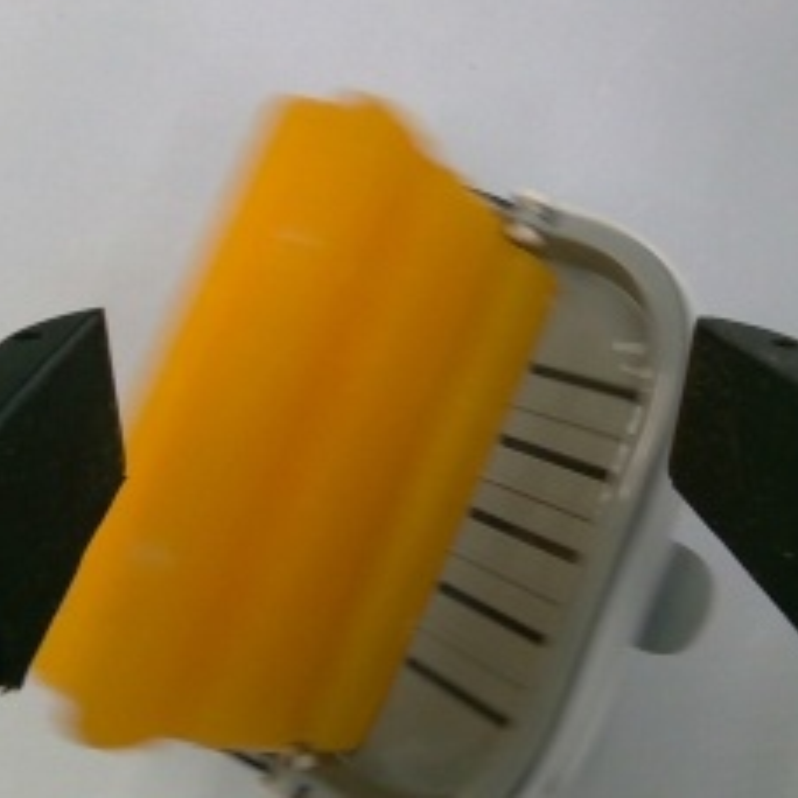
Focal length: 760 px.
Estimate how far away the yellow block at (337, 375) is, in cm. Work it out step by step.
Real size ≈ 11.4 cm
Opposite edges: (186, 740), (428, 159)
Apparent size = sqrt((428 - 186)^2 + (740 - 159)^2) = 629 px
Depth = focal length * real size / apparent size = 760 * 11.4 / 629 = 13.8 cm
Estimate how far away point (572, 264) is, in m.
0.159
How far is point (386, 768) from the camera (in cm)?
15.0
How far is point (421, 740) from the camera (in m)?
0.149
